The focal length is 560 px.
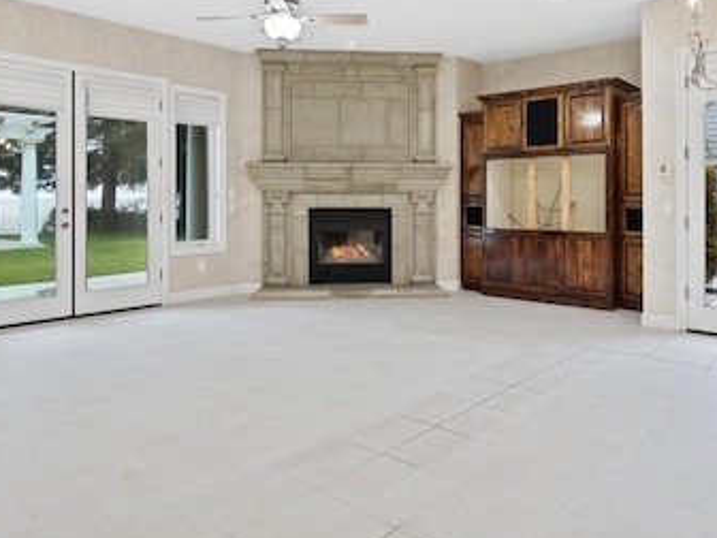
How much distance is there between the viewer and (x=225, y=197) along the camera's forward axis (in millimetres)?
7365

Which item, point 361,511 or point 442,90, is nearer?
point 361,511

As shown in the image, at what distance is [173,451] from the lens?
9.84 feet

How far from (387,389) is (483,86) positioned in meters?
5.69

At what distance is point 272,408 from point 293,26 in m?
2.91

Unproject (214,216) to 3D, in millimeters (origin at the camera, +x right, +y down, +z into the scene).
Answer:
(-1866, -721, 7426)

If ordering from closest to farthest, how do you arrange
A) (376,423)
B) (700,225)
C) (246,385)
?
(376,423) → (246,385) → (700,225)

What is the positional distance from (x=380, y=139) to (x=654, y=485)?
581cm

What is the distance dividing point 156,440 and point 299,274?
15.3 feet

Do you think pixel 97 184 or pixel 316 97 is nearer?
pixel 97 184

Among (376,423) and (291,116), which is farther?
(291,116)

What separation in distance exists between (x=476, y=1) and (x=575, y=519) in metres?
4.78

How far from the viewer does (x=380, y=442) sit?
3.03m

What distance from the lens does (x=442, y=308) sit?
6630 millimetres

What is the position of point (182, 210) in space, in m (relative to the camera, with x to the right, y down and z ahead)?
(-2.19, -0.77, 7.15)

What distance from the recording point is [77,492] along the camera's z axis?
2.62 m

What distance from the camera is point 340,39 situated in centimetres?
668

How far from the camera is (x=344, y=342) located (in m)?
5.07

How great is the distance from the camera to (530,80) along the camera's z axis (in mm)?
7577

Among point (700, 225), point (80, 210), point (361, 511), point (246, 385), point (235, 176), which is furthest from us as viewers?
point (235, 176)

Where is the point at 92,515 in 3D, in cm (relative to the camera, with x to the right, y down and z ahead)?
(-105, 96, 243)

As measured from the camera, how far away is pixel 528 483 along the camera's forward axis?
8.44ft

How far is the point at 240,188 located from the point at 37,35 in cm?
281
